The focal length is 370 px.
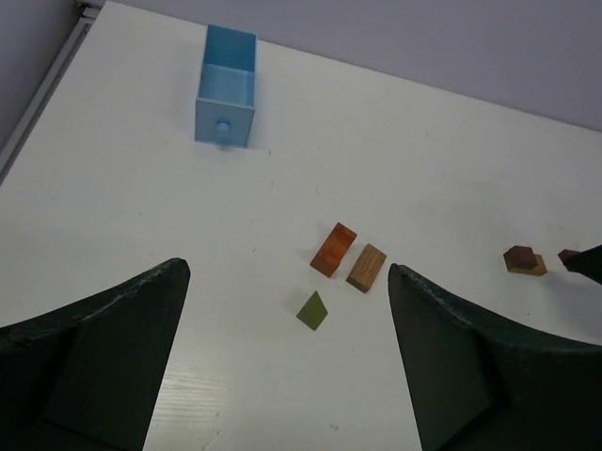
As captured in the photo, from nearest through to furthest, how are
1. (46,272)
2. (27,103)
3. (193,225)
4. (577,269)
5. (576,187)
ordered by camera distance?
(46,272)
(193,225)
(577,269)
(27,103)
(576,187)

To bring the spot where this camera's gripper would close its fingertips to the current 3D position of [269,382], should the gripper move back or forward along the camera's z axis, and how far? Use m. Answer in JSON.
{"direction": "forward", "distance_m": 0.230}

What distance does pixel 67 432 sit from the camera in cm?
7.8

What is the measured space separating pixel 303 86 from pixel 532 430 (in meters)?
0.63

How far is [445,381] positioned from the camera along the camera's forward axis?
0.09 meters

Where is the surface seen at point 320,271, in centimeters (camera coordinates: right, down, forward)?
(2.4, 5.2, 45.7)

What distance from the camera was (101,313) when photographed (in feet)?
0.29

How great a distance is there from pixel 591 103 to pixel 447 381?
94.1 cm

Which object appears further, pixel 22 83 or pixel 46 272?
pixel 22 83

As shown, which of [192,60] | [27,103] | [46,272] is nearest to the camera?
[46,272]

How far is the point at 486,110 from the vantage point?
29.23 inches

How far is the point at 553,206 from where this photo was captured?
0.64 m

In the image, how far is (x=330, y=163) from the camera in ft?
1.82

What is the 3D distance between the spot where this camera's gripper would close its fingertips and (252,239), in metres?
0.31

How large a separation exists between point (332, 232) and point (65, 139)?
355 millimetres

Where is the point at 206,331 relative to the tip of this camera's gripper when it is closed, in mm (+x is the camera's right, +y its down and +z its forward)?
(-94, 91, 239)

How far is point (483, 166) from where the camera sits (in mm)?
647

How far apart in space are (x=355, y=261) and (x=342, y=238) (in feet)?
0.12

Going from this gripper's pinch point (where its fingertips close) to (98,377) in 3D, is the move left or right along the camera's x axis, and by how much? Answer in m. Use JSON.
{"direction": "left", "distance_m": 0.042}

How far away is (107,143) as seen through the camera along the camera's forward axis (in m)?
0.47

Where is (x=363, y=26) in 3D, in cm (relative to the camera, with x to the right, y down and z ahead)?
(11.0, -35.5, 64.3)

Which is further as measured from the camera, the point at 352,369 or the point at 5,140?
the point at 5,140

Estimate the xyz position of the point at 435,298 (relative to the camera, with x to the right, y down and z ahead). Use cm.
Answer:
(3.7, 1.9, 10.2)

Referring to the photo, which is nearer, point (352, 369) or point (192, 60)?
point (352, 369)

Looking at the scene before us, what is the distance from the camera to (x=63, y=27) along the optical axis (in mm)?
586

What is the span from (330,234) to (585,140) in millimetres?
681

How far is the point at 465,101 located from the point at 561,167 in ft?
0.74
